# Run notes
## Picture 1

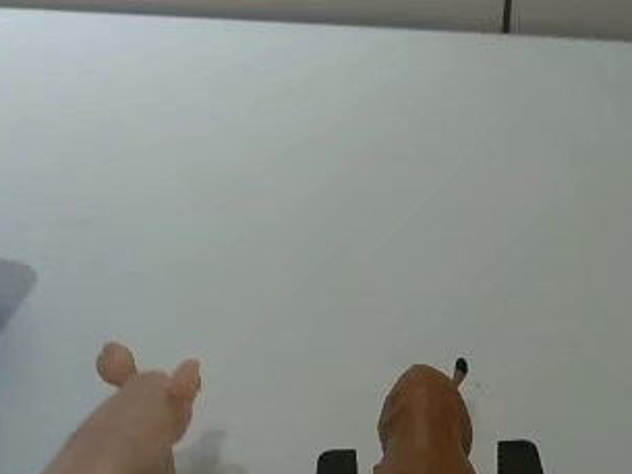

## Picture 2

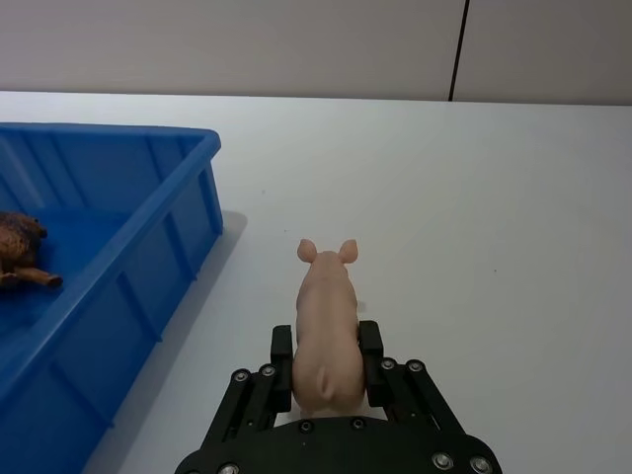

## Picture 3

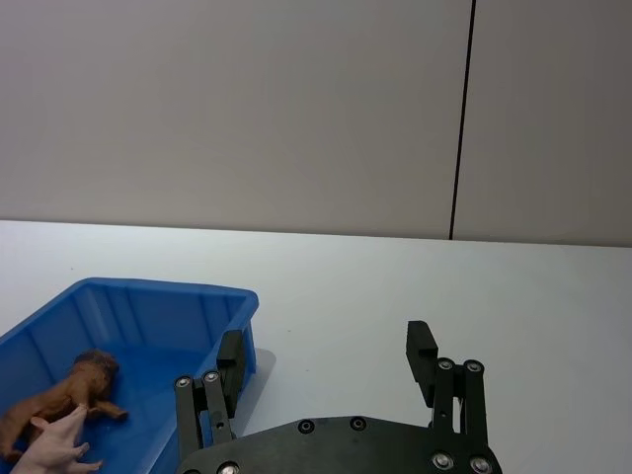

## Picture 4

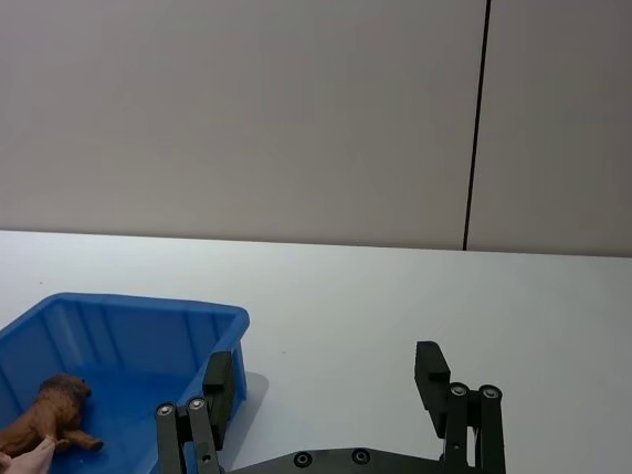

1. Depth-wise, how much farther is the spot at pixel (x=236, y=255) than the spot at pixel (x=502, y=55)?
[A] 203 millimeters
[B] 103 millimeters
B
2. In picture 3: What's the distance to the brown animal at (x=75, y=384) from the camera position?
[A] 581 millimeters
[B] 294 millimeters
B
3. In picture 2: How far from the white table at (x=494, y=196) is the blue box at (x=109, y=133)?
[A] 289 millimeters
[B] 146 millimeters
A
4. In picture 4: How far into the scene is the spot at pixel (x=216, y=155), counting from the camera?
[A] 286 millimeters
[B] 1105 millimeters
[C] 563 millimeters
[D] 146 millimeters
C
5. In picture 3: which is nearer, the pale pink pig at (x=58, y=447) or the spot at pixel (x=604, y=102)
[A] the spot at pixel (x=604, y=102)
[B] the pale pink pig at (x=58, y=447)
B
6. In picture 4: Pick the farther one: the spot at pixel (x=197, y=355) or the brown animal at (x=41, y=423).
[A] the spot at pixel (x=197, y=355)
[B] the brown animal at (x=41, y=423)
A
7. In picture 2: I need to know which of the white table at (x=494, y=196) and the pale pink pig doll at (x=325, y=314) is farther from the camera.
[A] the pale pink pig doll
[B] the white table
B
